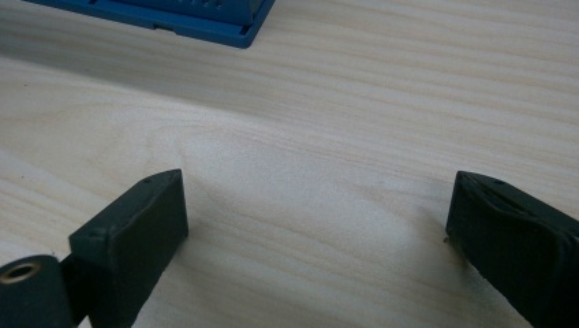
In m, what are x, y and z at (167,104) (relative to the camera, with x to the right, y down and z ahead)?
(-0.052, -0.025, 0.126)

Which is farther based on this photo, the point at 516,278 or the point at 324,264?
the point at 324,264

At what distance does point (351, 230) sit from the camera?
0.102 metres

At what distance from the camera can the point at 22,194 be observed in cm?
10.7

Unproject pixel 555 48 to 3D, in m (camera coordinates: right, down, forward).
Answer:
(0.129, -0.056, 0.143)

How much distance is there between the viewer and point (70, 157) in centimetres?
11.4

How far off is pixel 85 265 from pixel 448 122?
0.129 m

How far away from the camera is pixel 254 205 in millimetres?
106

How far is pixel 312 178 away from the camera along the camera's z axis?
4.35 inches

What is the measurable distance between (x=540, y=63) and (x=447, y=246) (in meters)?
0.106

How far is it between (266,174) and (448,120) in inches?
3.09

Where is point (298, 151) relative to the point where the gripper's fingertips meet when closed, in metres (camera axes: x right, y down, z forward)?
(-0.005, -0.011, 0.004)

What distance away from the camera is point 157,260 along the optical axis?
0.072 metres

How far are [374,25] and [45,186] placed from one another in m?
0.160

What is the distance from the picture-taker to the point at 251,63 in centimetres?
13.7

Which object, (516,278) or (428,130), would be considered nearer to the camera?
(516,278)

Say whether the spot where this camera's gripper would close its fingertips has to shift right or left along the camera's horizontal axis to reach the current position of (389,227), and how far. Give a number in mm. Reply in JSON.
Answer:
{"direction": "right", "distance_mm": 26}

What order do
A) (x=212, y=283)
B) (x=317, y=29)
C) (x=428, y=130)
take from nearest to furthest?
(x=212, y=283) < (x=428, y=130) < (x=317, y=29)

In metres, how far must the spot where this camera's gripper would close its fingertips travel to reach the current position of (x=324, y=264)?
0.031

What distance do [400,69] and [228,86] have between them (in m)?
0.079

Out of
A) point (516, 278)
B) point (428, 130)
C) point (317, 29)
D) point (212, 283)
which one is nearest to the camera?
point (516, 278)

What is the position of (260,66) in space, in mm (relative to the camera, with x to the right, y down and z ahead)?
(-13, -45, 137)

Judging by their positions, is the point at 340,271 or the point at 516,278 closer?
the point at 516,278

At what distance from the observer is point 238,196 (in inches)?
4.22

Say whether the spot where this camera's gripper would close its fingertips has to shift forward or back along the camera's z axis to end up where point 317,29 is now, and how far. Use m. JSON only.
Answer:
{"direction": "forward", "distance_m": 0.036}

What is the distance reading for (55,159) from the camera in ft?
0.374

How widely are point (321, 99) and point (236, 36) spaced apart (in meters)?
0.051
